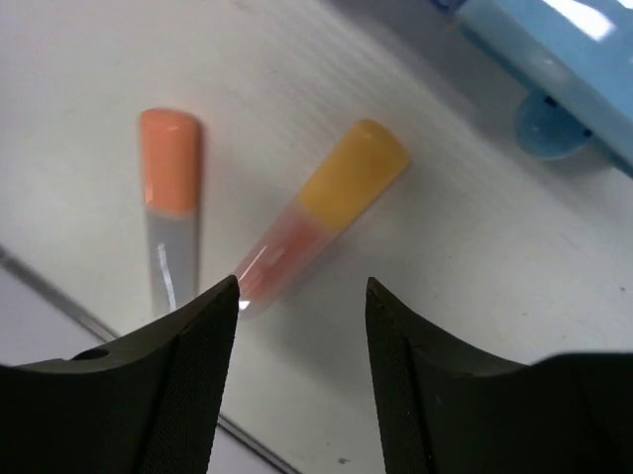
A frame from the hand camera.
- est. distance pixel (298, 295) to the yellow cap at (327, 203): 0.062 m
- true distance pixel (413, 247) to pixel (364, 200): 0.034 m
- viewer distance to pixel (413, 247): 0.164 m
